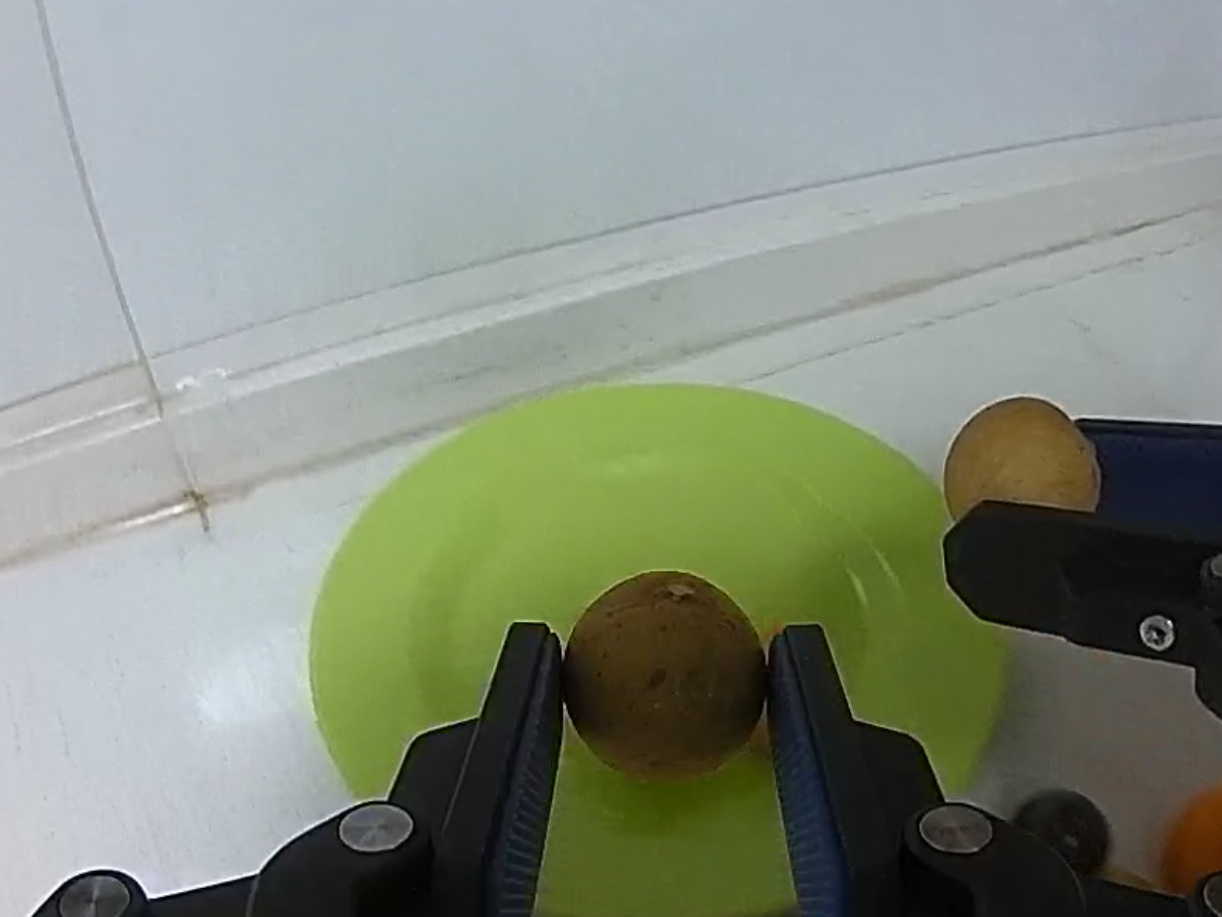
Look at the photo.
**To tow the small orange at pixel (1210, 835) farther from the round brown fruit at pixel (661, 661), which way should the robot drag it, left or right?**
right

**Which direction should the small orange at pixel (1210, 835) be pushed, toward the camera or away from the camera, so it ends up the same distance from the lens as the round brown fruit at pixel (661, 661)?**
toward the camera

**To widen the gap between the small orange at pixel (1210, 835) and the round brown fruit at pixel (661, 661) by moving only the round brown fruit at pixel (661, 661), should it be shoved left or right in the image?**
left

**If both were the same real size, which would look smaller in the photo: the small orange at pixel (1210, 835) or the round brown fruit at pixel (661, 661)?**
the small orange

